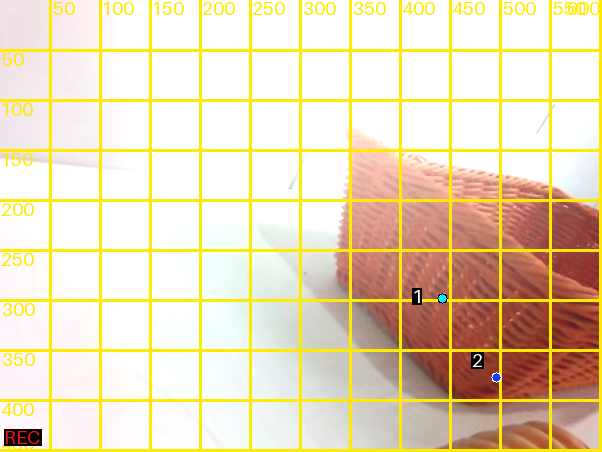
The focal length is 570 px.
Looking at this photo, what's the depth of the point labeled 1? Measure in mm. 296 millimetres
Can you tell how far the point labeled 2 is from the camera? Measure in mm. 287 millimetres
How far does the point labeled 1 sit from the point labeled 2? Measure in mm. 45 millimetres
